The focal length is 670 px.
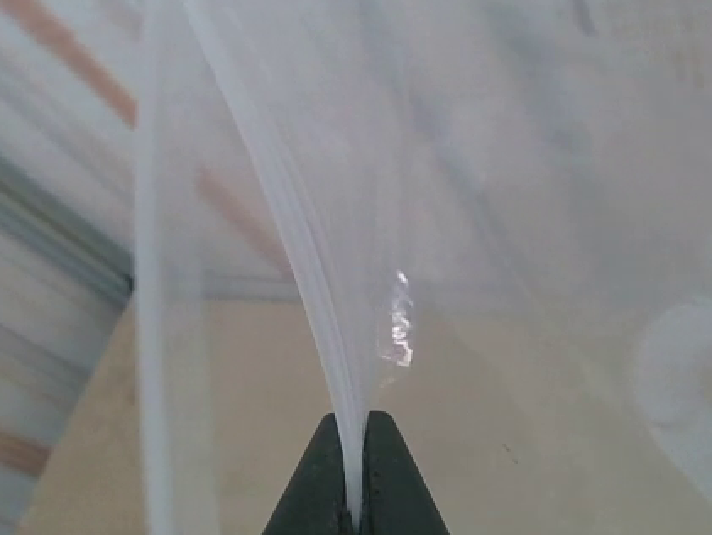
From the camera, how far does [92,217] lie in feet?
2.67

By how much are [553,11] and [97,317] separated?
75.1 cm

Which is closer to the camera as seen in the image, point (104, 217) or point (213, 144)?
point (213, 144)

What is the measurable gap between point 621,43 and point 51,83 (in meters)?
0.47

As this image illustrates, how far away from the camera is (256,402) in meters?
0.64

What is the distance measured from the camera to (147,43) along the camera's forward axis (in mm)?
478

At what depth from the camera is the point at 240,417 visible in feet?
2.08

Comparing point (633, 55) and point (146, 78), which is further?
point (146, 78)

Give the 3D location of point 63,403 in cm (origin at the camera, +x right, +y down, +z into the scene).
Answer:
(-38.1, 17.6, 87.2)

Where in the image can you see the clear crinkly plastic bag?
[521,193]

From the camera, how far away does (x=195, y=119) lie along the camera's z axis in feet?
1.81

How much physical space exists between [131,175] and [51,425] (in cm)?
38.4

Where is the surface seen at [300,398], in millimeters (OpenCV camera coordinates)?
(-52, 120, 622)

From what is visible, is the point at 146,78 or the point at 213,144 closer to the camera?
the point at 146,78

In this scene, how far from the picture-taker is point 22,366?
0.82 metres

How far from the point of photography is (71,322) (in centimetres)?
87.5

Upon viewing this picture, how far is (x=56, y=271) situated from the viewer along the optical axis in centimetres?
85.5

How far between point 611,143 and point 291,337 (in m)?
0.38
